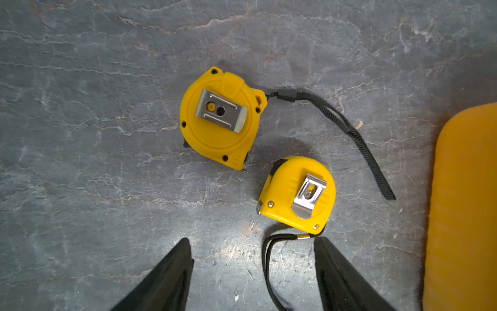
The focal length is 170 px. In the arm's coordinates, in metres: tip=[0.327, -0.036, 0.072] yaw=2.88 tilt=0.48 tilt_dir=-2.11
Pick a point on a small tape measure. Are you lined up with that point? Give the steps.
Small tape measure: at (221, 109)
Going straight down, the gripper lands at: (241, 210)
Gap right in the picture ~ -0.016 m
Gap up in the picture ~ 0.078 m
Picture right, in the arm's axes = (cos(yaw), sin(yaw)) = (cos(2.88), sin(2.88)) = (-0.966, 0.259)
Picture up, in the arm's axes = (-sin(yaw), cos(yaw)) = (-0.259, -0.966)
Move = gap right * picture right + gap up * picture up = -0.016 * (-0.966, 0.259) + 0.078 * (-0.259, -0.966) = (-0.005, -0.079) m
Goal = tip + move = (0.327, -0.036) + (-0.005, -0.079) = (0.322, -0.115) m
Length of the move = sqrt((-0.005)**2 + (-0.079)**2) = 0.079 m
Lined up (within 0.02 m)? 0.079 >= 0.02, so no
